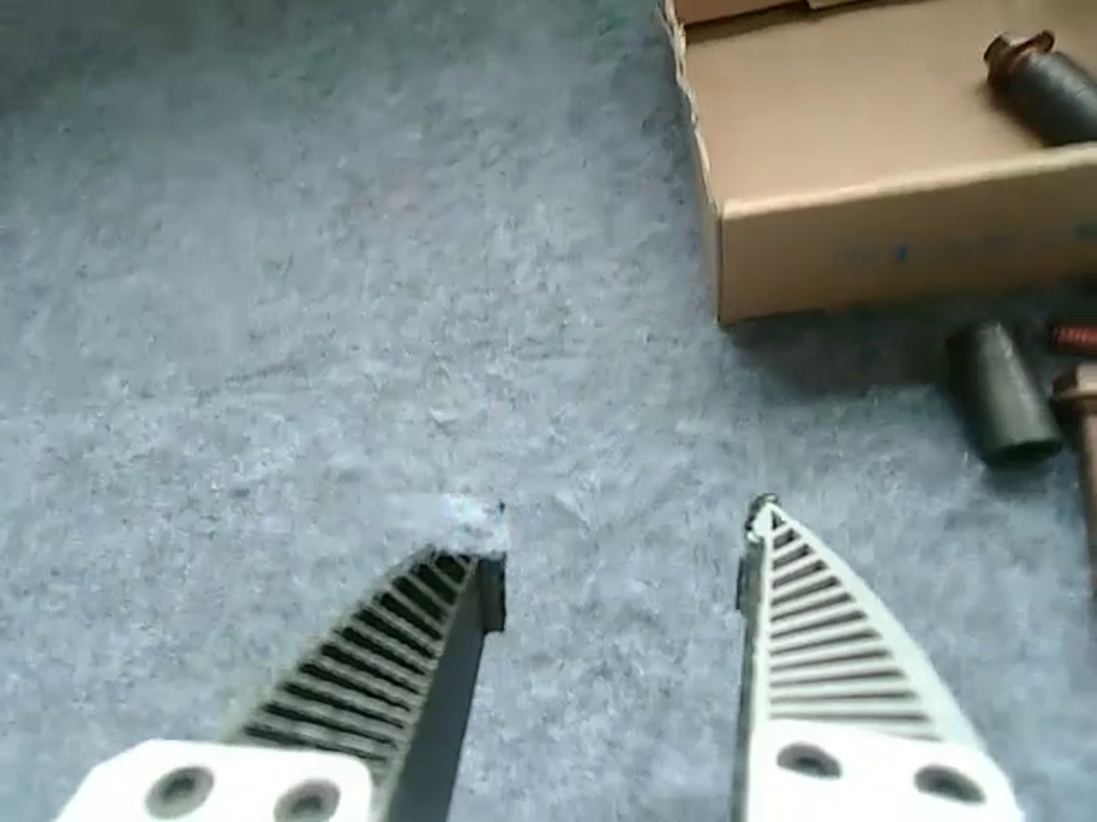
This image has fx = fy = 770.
Q1. How much distance separates the camera from the loose sleeve? Roughly is fine.
A1. 19 cm

Q2. From the image, estimate how long the loose sleeve really is. Roughly is fine.
A2. 4 cm

